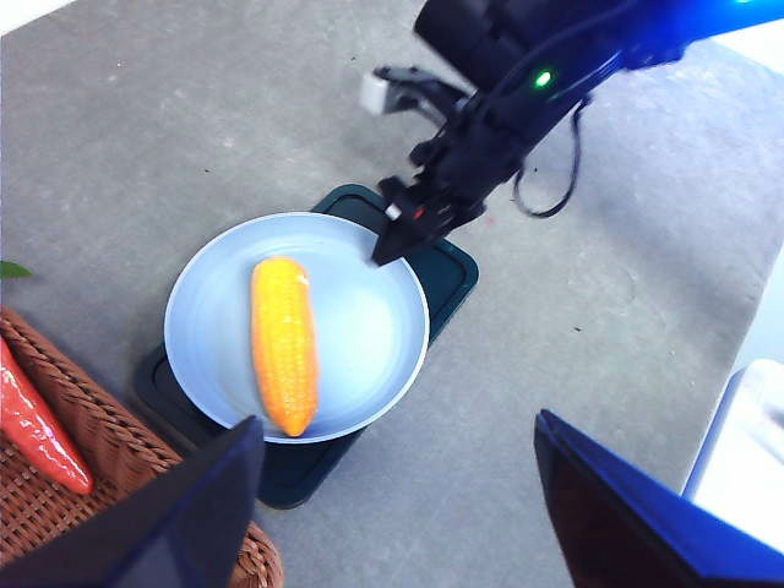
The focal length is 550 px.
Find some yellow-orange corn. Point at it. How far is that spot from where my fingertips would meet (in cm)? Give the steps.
Where the fingertips would meet: pixel (405, 428), depth ~ 12.3 cm
Yellow-orange corn: pixel (284, 344), depth ~ 41.4 cm
Ahead = object depth - fingertip depth = 41.4 - 12.3 = 29.1 cm
Right of the fingertips ~ -8.8 cm
Down from the fingertips ~ 0.8 cm
Distance = sqrt(ahead**2 + right**2 + down**2) = sqrt(29.1**2 + (-8.8)**2 + 0.8**2) = 30.4 cm
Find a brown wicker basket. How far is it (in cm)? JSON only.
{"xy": [49, 516], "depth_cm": 36.1}
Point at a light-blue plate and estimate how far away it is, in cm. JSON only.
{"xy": [374, 319], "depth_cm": 47.2}
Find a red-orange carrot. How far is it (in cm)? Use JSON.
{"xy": [31, 423], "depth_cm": 35.5}
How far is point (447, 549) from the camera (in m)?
0.392
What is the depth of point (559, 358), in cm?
48.2
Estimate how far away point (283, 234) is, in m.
0.487
